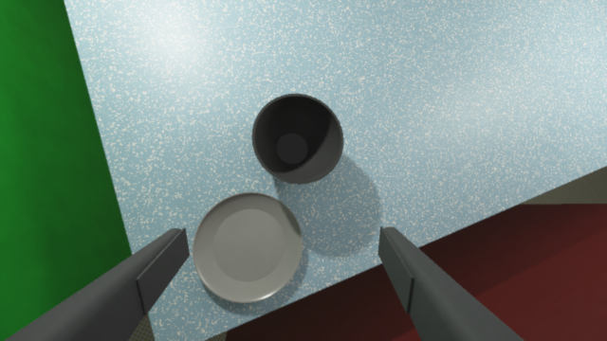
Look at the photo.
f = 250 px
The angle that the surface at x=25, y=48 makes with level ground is 90°.
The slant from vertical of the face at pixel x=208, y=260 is 70°.
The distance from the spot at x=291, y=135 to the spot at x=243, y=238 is 22 centimeters.
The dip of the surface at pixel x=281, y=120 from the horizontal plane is 51°.
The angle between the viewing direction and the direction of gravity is 14°.
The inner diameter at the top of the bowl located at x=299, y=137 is 15 centimeters.
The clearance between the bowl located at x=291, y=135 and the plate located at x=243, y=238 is 4 centimeters.
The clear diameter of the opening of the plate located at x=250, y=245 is 20 centimeters.
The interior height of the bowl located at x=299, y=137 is 8 centimeters.
